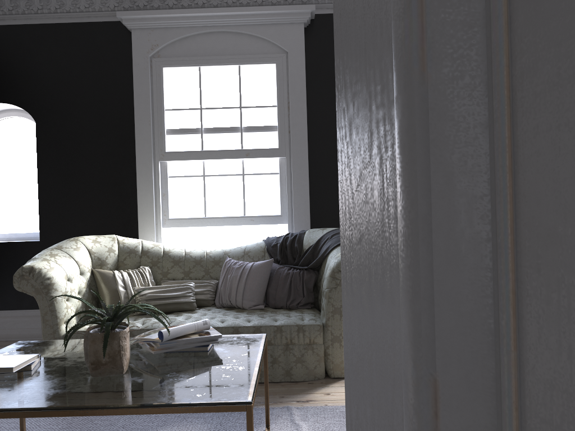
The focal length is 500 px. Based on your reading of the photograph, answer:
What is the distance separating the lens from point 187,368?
7.32ft

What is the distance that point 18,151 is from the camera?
581 centimetres

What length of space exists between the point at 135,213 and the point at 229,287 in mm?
1702

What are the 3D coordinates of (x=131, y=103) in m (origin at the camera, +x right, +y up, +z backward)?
(-1.71, 1.34, -5.46)

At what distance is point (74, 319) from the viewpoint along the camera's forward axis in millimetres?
4018

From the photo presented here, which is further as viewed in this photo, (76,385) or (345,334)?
(76,385)

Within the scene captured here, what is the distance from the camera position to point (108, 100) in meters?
5.46

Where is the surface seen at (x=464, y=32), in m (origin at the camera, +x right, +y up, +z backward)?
(0.07, 0.07, -0.19)

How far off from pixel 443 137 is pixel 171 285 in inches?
173

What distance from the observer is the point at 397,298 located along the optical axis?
22cm

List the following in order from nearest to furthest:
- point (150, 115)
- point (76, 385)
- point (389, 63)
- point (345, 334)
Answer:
point (389, 63) → point (345, 334) → point (76, 385) → point (150, 115)

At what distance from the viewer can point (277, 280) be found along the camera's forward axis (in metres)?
4.42

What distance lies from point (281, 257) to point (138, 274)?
4.30ft

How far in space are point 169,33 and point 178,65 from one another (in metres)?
0.34

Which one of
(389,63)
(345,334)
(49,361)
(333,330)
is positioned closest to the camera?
(389,63)

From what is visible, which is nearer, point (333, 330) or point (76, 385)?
point (76, 385)

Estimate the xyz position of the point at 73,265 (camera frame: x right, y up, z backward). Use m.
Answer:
(-1.81, -0.34, -4.23)

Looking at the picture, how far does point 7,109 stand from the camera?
5764 millimetres

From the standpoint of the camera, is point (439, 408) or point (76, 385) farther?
point (76, 385)

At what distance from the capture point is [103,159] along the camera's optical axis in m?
5.46

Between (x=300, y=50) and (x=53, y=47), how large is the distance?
270 cm

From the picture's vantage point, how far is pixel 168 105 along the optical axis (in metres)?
5.37

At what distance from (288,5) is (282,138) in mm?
1464
